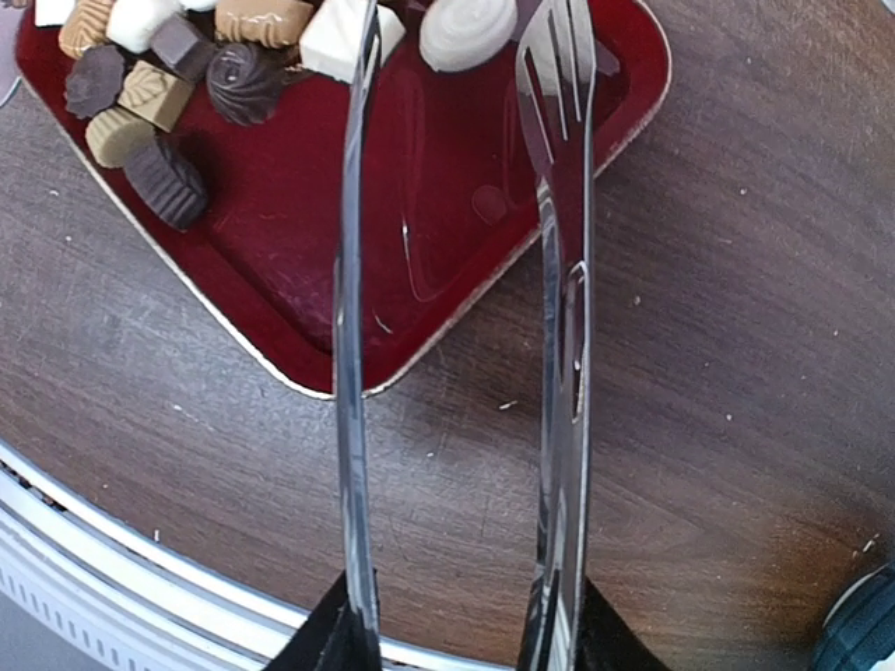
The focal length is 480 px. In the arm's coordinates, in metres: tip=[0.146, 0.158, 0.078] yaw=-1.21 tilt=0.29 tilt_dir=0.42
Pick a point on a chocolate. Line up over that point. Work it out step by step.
Chocolate: at (162, 178)
Spot straight below the gripper: (465, 461)
Gap right in the picture: about -0.093 m
Gap up in the picture: about 0.101 m
Picture right, in the arm's axes = (cos(yaw), sin(yaw)) = (cos(-1.21), sin(-1.21)) = (0.353, -0.936)
Picture up, in the arm's axes = (-sin(yaw), cos(yaw)) = (0.936, 0.353)
Move = gap right * picture right + gap up * picture up = -0.093 * (0.353, -0.936) + 0.101 * (0.936, 0.353) = (0.062, 0.123) m
Goal = tip + move = (0.146, 0.158) + (0.062, 0.123) = (0.208, 0.281) m
Length of the move = sqrt(0.062^2 + 0.123^2) = 0.138 m
Already lined up (within 0.02 m)? 0.138 >= 0.02, so no
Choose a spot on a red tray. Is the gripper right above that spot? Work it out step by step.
Red tray: at (449, 181)
Spot straight below the gripper: (465, 461)
Gap right in the picture: about -0.003 m
Gap up in the picture: about 0.096 m
Picture right, in the arm's axes = (cos(yaw), sin(yaw)) = (cos(-1.21), sin(-1.21)) = (0.353, -0.936)
Picture up, in the arm's axes = (-sin(yaw), cos(yaw)) = (0.936, 0.353)
Move = gap right * picture right + gap up * picture up = -0.003 * (0.353, -0.936) + 0.096 * (0.936, 0.353) = (0.089, 0.037) m
Goal = tip + move = (0.146, 0.158) + (0.089, 0.037) = (0.235, 0.195) m
Length of the move = sqrt(0.089^2 + 0.037^2) = 0.096 m
Lined up (within 0.02 m)? 0.096 >= 0.02, so no
